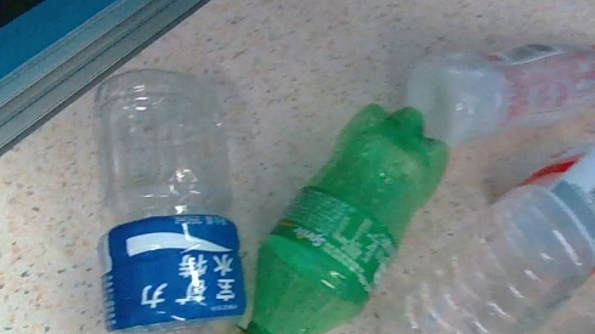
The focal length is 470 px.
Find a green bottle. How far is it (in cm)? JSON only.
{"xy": [339, 235], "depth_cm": 22.4}
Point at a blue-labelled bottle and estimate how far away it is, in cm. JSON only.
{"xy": [169, 253], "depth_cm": 19.8}
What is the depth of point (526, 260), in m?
0.253
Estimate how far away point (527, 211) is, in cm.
25.5
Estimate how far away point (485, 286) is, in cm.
25.6
